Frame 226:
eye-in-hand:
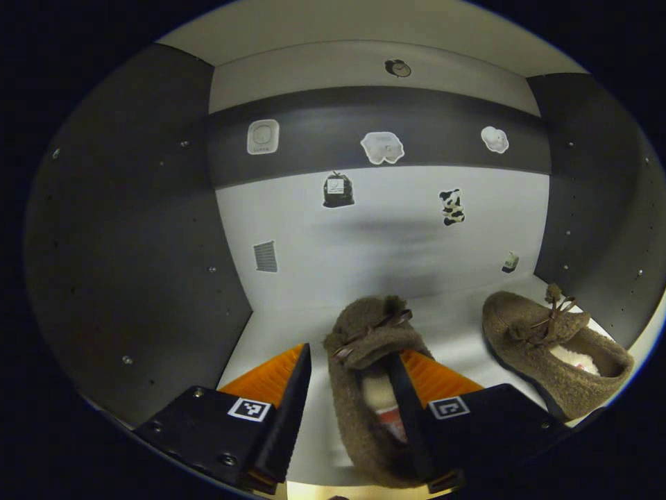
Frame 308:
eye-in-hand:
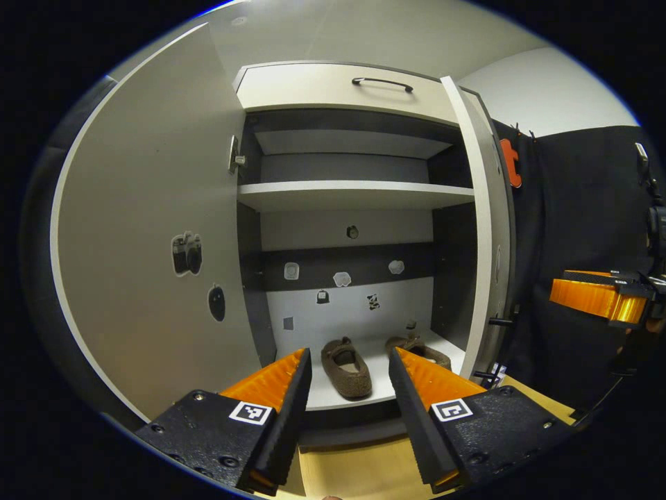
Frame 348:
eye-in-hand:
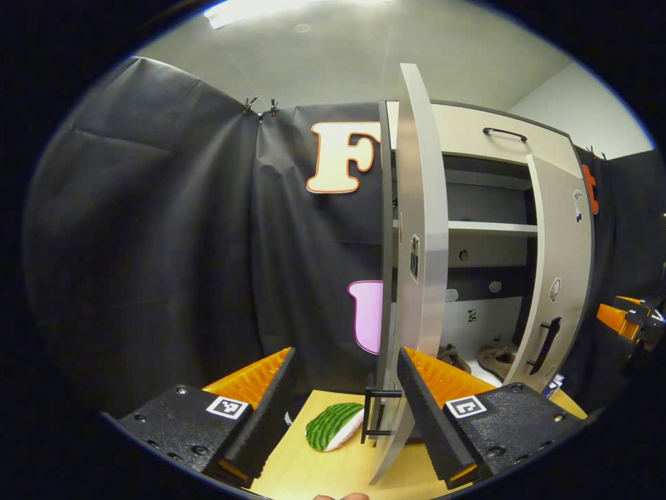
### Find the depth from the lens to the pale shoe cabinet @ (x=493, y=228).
~0.341 meters

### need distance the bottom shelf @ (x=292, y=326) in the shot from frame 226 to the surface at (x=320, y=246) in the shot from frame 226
~0.125 meters

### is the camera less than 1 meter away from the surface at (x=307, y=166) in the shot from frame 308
yes

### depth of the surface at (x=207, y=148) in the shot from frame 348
~0.474 meters

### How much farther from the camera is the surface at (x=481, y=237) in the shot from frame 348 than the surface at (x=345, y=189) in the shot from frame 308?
0.238 meters

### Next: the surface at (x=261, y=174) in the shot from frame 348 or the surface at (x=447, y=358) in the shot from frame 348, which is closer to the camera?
the surface at (x=447, y=358) in the shot from frame 348

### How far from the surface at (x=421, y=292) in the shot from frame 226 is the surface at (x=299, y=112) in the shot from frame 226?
~0.306 meters

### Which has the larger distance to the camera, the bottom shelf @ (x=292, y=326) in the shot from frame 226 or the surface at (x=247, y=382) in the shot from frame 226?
the bottom shelf @ (x=292, y=326) in the shot from frame 226

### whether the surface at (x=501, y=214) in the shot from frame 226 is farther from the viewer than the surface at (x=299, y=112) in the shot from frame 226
yes

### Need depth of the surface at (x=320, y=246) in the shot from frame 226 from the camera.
~0.270 meters

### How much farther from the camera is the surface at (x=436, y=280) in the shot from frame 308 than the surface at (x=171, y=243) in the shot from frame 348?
0.195 meters

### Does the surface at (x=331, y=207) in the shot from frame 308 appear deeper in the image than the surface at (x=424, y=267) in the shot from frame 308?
no

